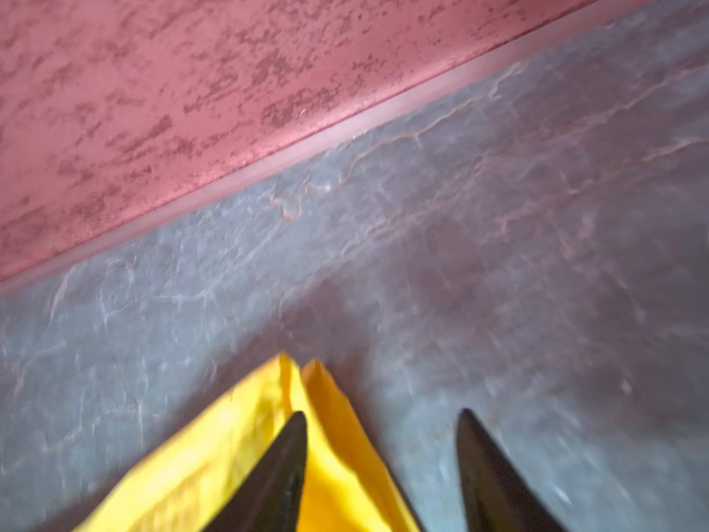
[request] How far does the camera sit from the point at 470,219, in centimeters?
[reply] 13.8
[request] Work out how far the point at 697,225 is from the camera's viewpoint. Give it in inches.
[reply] 3.9
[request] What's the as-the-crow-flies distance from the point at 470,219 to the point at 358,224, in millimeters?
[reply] 59
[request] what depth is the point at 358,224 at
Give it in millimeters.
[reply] 164
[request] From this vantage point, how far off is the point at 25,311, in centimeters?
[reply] 30.7
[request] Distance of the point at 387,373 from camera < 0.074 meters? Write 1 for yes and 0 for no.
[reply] 0
